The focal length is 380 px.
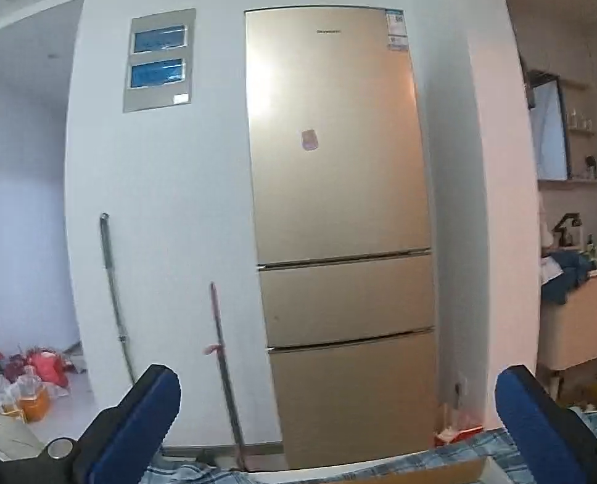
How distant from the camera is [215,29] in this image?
5.058 ft

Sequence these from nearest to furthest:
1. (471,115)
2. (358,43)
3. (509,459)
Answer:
(509,459) → (358,43) → (471,115)

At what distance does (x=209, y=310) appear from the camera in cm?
159.0

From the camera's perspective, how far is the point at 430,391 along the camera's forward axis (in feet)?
3.679

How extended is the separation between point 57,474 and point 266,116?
1.092 metres

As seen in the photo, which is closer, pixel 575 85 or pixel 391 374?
pixel 391 374

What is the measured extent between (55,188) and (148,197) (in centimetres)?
228.6

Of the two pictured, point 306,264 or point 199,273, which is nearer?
point 306,264

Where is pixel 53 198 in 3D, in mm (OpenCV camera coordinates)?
(-2320, -426, 3027)

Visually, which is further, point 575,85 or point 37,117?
point 37,117

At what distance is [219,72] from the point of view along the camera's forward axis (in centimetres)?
155.2

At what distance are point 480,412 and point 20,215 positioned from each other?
136.88 inches

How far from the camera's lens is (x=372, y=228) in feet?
3.595

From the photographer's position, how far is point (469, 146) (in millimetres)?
1281

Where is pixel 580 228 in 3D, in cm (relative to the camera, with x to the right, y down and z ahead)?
(139.2, -8.1, 150.5)

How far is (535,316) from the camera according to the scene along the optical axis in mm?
1221

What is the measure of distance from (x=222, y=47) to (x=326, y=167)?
3.045ft

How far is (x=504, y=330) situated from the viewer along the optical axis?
3.988 feet

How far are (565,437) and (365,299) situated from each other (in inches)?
41.51

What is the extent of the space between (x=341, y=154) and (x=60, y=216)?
315.3 centimetres

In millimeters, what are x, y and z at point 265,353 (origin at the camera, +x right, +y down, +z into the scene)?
(-150, 487, 1609)

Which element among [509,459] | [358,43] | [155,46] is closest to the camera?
[509,459]

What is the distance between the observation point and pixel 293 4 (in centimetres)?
156.2
